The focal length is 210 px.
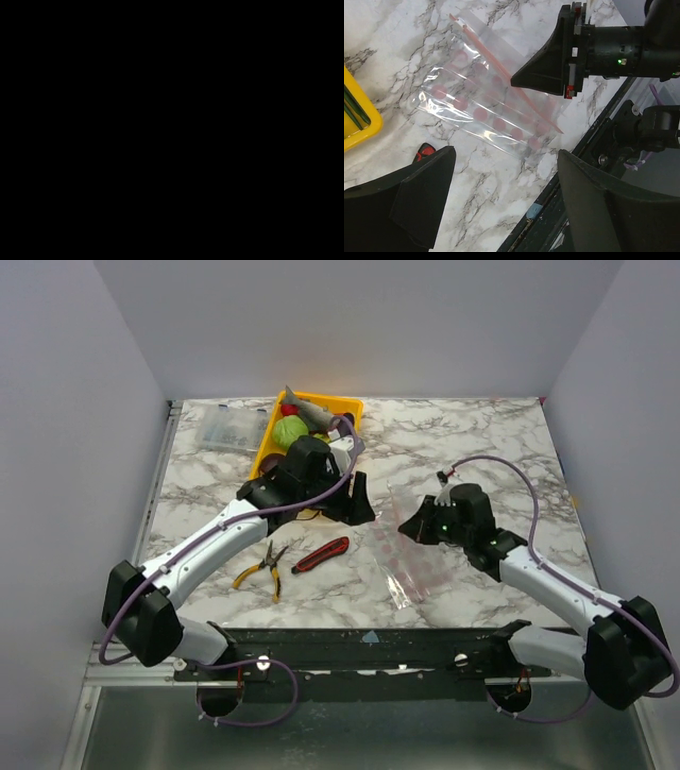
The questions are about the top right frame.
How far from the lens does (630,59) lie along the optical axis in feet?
0.73

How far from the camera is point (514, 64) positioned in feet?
1.35

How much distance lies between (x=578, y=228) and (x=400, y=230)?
79 millimetres

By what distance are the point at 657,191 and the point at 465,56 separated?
60.1 cm

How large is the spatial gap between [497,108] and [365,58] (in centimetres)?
22.0

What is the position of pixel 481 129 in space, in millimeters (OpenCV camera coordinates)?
(-58, 3, 371)

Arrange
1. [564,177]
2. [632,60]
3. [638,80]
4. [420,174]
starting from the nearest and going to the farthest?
[420,174]
[564,177]
[632,60]
[638,80]

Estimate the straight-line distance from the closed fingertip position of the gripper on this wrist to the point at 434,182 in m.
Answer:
0.05

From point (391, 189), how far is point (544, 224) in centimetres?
39.3

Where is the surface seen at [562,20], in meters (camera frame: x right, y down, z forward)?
(0.053, -0.115, 0.218)

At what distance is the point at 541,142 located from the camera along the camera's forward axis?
0.42 metres

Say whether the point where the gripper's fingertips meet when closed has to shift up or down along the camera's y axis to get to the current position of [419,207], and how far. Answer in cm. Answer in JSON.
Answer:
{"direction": "down", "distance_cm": 1.7}

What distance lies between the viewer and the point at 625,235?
0.06 metres

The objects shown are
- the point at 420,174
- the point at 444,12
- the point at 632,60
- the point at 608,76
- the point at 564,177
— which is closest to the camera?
the point at 420,174

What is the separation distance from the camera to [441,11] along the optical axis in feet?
1.18

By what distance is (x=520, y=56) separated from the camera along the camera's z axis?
1.372 feet

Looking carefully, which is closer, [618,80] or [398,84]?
[398,84]

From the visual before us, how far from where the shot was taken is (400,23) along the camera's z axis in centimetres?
32.9

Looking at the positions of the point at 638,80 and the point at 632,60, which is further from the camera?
the point at 638,80

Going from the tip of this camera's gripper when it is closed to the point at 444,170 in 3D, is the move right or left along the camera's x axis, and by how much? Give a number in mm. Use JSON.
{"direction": "left", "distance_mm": 36}

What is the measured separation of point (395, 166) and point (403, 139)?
43 mm

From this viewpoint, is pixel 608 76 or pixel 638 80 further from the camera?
pixel 638 80

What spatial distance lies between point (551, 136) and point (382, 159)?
0.31 meters

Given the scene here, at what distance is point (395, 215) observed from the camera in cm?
7.5

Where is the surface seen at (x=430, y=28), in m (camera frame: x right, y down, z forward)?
(-0.142, -0.172, 0.348)

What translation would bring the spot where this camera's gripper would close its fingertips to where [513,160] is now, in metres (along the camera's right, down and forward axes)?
(0.007, 0.042, 0.244)

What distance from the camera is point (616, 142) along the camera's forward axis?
1.634ft
